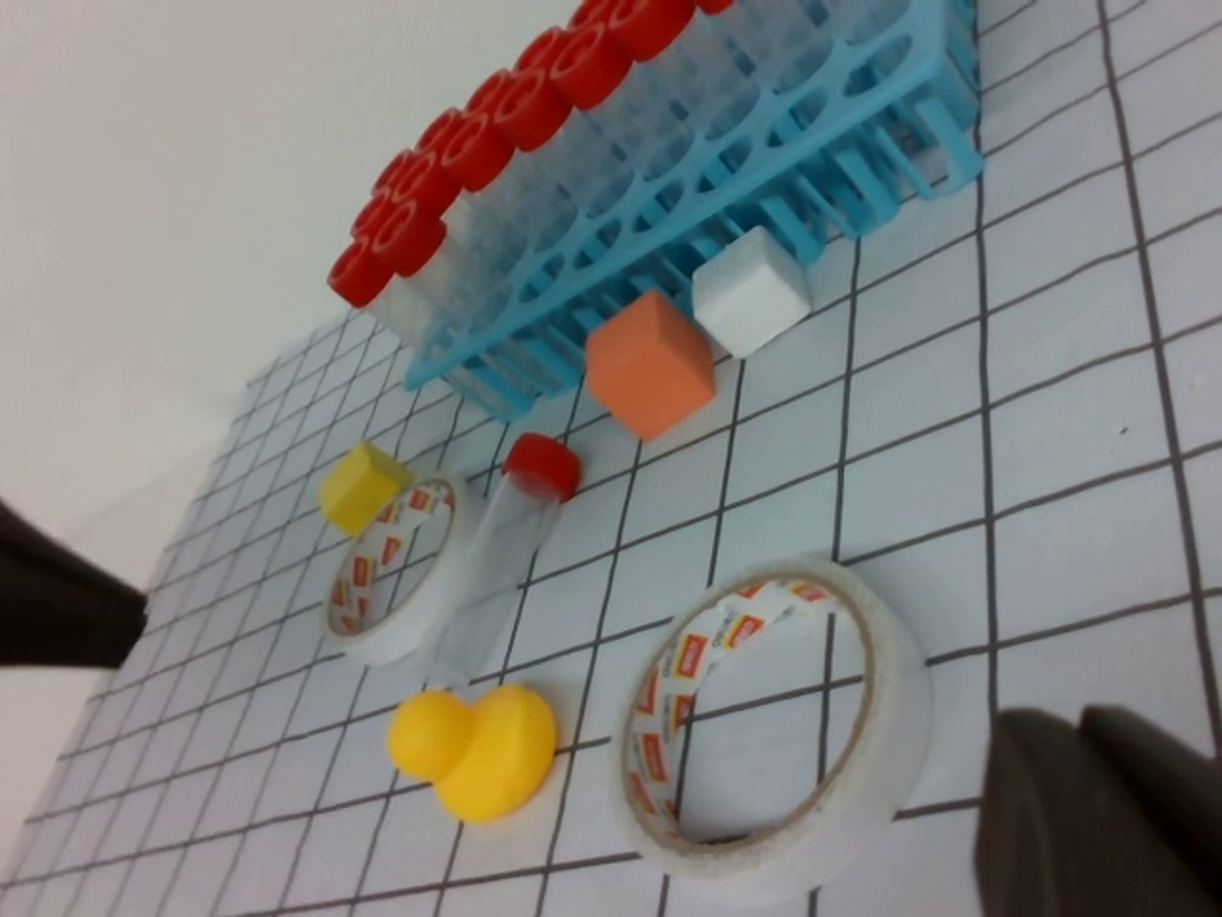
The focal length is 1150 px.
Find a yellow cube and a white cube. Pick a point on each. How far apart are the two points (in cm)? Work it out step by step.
Yellow cube: at (365, 488), depth ≈ 52.9 cm
White cube: at (755, 295), depth ≈ 40.7 cm
Gap in the image plane ≈ 17.6 cm
Depth gap = 52.9 − 40.7 = 12.2 cm
Total distance = √(gap in the image plane² + depth gap²) = √(17.6² + 12.2²) = 21.4 cm
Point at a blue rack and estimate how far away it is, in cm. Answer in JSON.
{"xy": [764, 161], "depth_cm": 39.5}
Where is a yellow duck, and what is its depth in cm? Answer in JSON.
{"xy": [474, 747], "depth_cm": 36.6}
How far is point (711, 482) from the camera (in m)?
0.399
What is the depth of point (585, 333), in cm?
48.4
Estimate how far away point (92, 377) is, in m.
0.916
